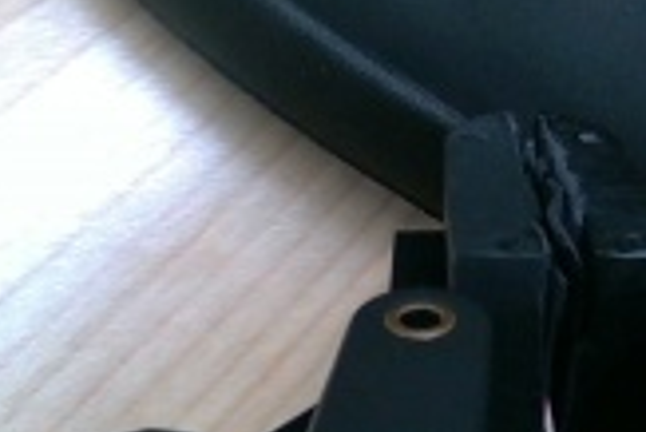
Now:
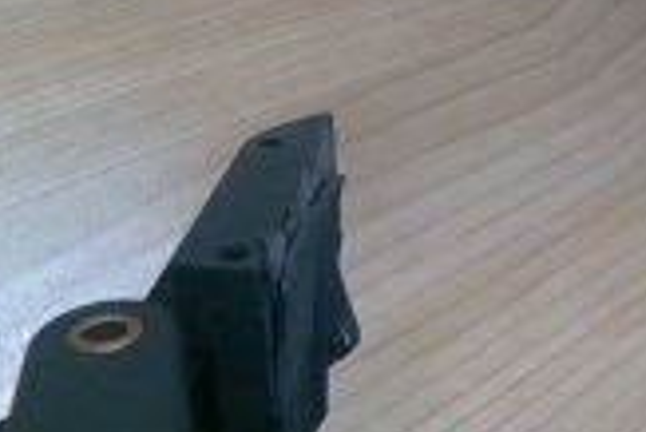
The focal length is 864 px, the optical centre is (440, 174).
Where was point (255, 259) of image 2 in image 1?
on the gripper
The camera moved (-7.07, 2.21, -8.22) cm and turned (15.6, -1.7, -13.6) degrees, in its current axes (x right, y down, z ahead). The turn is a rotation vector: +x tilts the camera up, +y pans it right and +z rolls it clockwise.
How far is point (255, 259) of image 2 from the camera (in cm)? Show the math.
In image 1: it moves with the camera, so can't triangulate
Depth by eye: about 7.5 cm
